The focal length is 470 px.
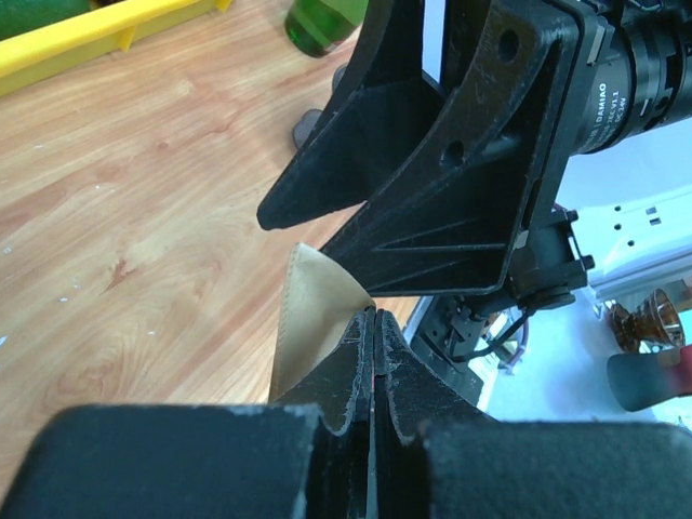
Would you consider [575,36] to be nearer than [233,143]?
Yes

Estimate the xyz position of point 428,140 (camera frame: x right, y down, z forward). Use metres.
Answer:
(0.025, -0.036, 0.141)

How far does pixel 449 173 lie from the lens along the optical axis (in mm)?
137

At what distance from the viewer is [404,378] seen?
0.293ft

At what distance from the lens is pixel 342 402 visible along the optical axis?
77mm

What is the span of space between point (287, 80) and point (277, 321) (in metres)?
0.261

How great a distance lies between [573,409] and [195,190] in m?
0.543

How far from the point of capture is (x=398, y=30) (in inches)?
6.63

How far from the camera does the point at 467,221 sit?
167mm

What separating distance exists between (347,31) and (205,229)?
27.8 centimetres

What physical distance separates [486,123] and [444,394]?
0.078m

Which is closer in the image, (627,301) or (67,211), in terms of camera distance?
(67,211)

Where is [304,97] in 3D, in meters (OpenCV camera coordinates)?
(-0.043, -0.170, 0.497)

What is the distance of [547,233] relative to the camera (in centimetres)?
42.4

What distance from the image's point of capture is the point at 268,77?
0.475 meters

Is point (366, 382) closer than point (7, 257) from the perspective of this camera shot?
Yes

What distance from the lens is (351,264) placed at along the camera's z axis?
0.163 meters
